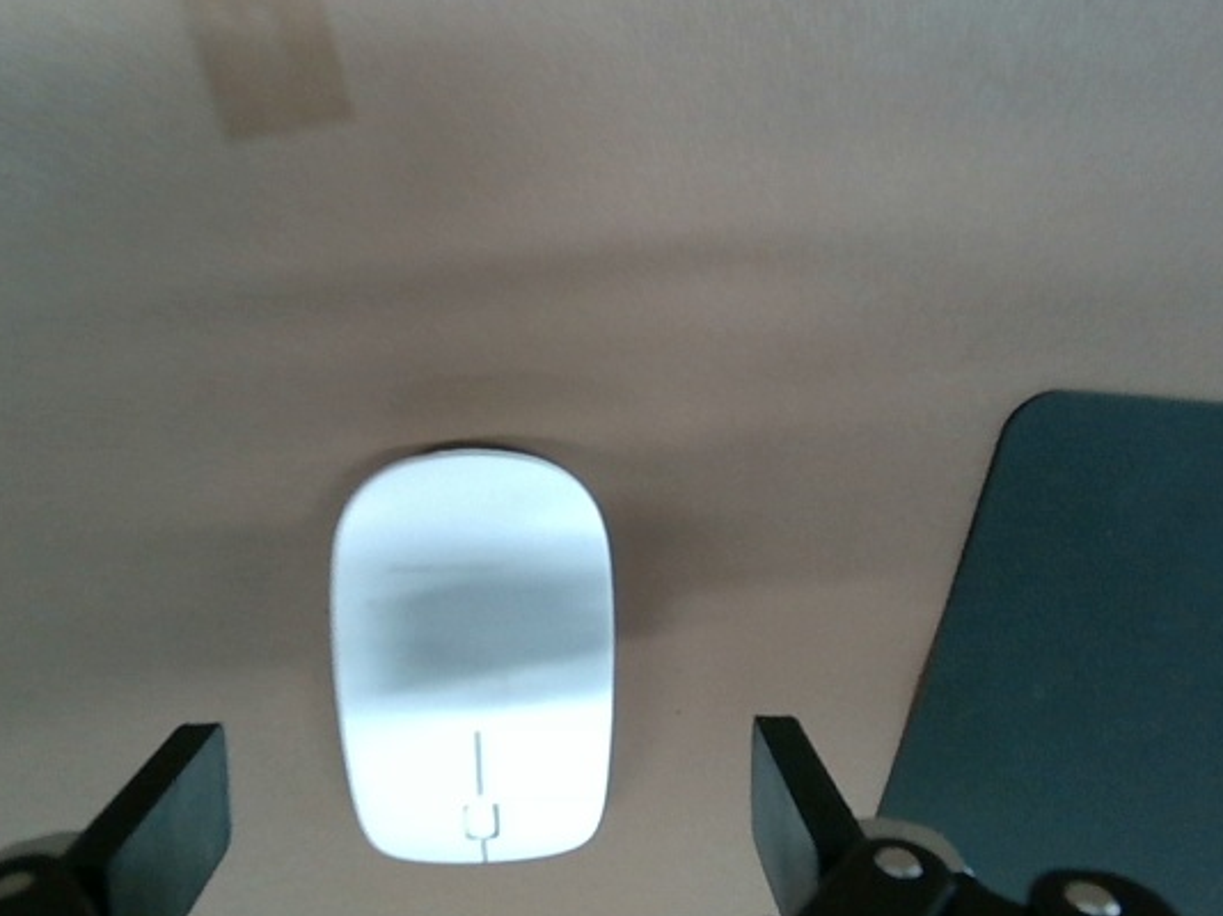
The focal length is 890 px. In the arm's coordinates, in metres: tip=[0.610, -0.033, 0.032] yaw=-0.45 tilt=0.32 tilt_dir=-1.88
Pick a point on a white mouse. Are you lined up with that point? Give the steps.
White mouse: at (475, 580)
Spot straight below the gripper: (494, 641)
Error right in the image ~ -0.004 m
Error up in the image ~ 0.015 m
Image right, in the arm's axes = (cos(yaw), sin(yaw)) = (cos(-0.45), sin(-0.45)) = (0.900, -0.435)
Image up, in the arm's axes = (-sin(yaw), cos(yaw)) = (0.435, 0.900)
Move = error right * image right + error up * image up = -0.004 * (0.900, -0.435) + 0.015 * (0.435, 0.900) = (0.003, 0.015) m
New position = tip + move = (0.610, -0.033) + (0.003, 0.015) = (0.613, -0.018) m
Distance to move = sqrt(0.003**2 + 0.015**2) = 0.015 m
Lined up (within 0.02 m)? 0.015 < 0.02, so yes
